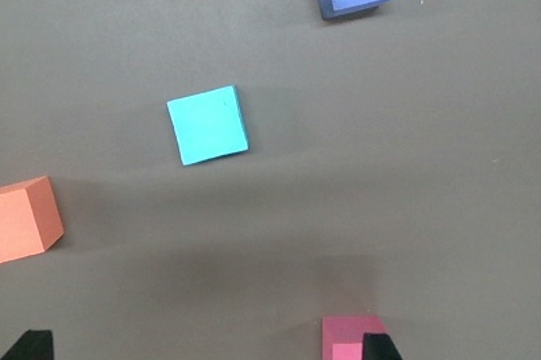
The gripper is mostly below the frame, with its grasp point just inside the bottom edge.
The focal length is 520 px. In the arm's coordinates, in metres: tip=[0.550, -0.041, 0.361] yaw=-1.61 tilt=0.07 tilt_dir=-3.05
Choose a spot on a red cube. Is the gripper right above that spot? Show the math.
Red cube: pixel (350, 355)
Where the gripper would land: (229, 151)
Gap right in the image ≈ 0.113 m
Gap up in the image ≈ -0.191 m
Image right, in the arm's axes = (cos(yaw), sin(yaw)) = (cos(-1.61), sin(-1.61)) = (-0.039, -0.999)
Image up, in the arm's axes = (-sin(yaw), cos(yaw)) = (0.999, -0.039)
Move = gap right · image right + gap up · image up = 0.113 · (-0.039, -0.999) + (-0.191) · (0.999, -0.039) = (-0.195, -0.105) m
Goal = tip + move = (0.550, -0.041) + (-0.195, -0.105) = (0.355, -0.146) m
Distance to move = √((-0.195)² + (-0.105)²) = 0.221 m
Lined up (within 0.02 m)? 0.221 ≥ 0.02, so no
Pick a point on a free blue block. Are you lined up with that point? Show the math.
Free blue block: pixel (211, 124)
Where the gripper would land: (229, 151)
Gap right in the image ≈ -0.014 m
Gap up in the image ≈ 0.034 m
Image right, in the arm's axes = (cos(yaw), sin(yaw)) = (cos(-1.61), sin(-1.61)) = (-0.039, -0.999)
Image up, in the arm's axes = (-sin(yaw), cos(yaw)) = (0.999, -0.039)
Move = gap right · image right + gap up · image up = -0.014 · (-0.039, -0.999) + 0.034 · (0.999, -0.039) = (0.035, 0.013) m
Goal = tip + move = (0.550, -0.041) + (0.035, 0.013) = (0.585, -0.028) m
Distance to move = √(0.035² + 0.013²) = 0.037 m
Lined up (within 0.02 m)? 0.037 ≥ 0.02, so no
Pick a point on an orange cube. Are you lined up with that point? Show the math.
Orange cube: pixel (12, 221)
Where the gripper would land: (229, 151)
Gap right in the image ≈ -0.196 m
Gap up in the image ≈ -0.050 m
Image right, in the arm's axes = (cos(yaw), sin(yaw)) = (cos(-1.61), sin(-1.61)) = (-0.039, -0.999)
Image up, in the arm's axes = (-sin(yaw), cos(yaw)) = (0.999, -0.039)
Move = gap right · image right + gap up · image up = -0.196 · (-0.039, -0.999) + (-0.050) · (0.999, -0.039) = (-0.042, 0.198) m
Goal = tip + move = (0.550, -0.041) + (-0.042, 0.198) = (0.508, 0.157) m
Distance to move = √((-0.042)² + 0.198²) = 0.202 m
Lined up (within 0.02 m)? 0.202 ≥ 0.02, so no
